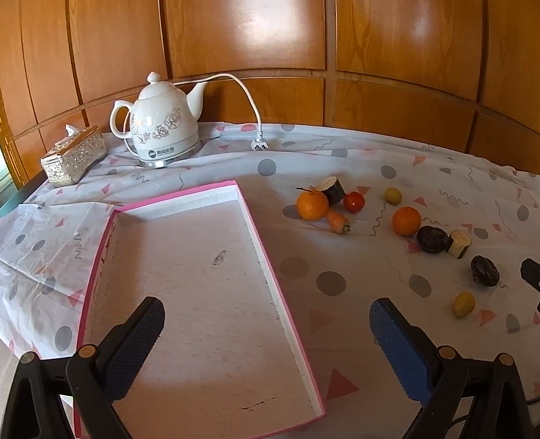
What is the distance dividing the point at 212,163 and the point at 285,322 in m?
0.318

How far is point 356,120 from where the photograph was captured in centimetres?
50.8

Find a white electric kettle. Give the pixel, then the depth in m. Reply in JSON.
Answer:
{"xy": [166, 127], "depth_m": 0.427}

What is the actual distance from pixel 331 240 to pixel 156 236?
21.9cm

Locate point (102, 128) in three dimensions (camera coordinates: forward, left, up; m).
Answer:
(0.631, 0.545, 0.301)

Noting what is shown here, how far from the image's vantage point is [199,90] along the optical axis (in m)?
0.446

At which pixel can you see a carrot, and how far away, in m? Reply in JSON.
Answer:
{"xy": [338, 221], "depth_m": 0.288}

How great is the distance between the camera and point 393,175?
15.89 inches

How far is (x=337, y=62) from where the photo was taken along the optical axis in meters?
0.434

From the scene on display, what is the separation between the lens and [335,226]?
0.289m

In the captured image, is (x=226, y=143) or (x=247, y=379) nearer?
(x=247, y=379)

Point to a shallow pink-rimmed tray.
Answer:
(242,207)

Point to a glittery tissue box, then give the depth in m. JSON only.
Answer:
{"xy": [73, 155], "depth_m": 0.451}

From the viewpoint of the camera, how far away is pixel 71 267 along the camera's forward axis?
0.255 metres

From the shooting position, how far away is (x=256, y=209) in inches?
13.02

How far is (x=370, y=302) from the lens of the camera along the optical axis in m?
0.215

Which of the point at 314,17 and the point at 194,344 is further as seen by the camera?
the point at 314,17

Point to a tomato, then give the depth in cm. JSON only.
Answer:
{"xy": [354, 201], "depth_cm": 31.9}

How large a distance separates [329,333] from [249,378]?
78mm

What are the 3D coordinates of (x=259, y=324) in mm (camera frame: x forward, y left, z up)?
(200, 9, -90)

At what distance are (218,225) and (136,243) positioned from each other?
0.112 meters
